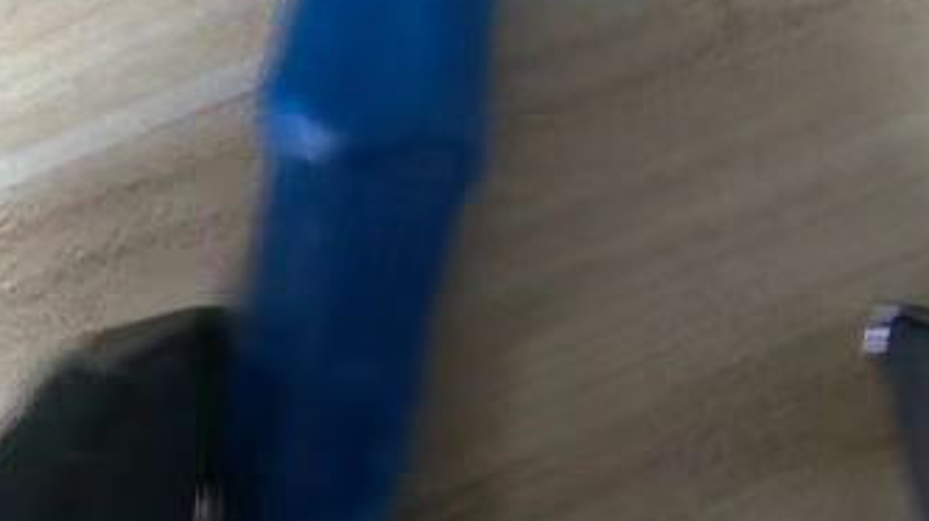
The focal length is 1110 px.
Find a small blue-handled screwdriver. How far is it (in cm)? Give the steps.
Location: (381, 74)
Edges: (247, 288), (430, 317)
Size in pixels = √((430 − 247)² + (317 − 288)²) = 185 px
Real size ≈ 1.6 cm
Distance from the camera = focal length × real size / size in pixels = 1110 × 1.6 / 185 = 9.6 cm
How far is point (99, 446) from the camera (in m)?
0.074
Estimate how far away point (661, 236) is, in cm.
10.7
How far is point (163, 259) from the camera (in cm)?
11.3
